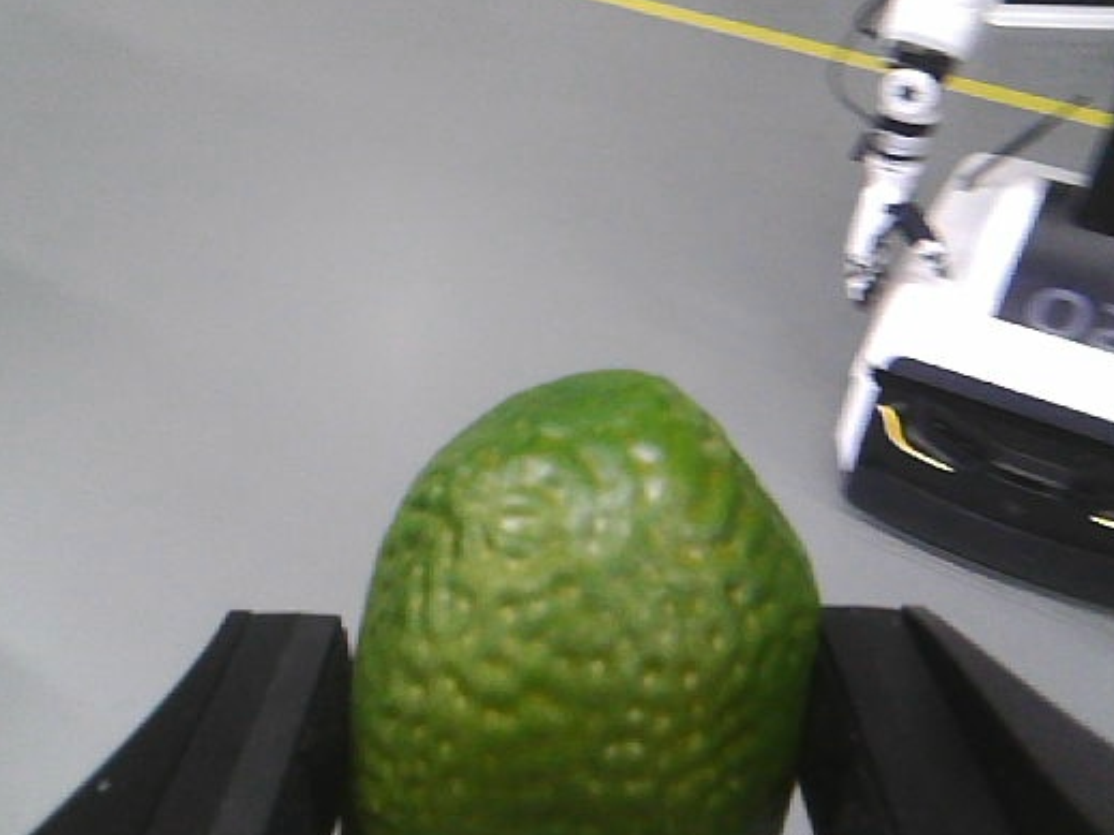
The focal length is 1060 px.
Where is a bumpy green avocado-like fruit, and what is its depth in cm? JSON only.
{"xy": [591, 621], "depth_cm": 10.0}
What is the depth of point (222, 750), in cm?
9.8
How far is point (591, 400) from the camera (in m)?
0.114
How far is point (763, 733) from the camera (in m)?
0.110
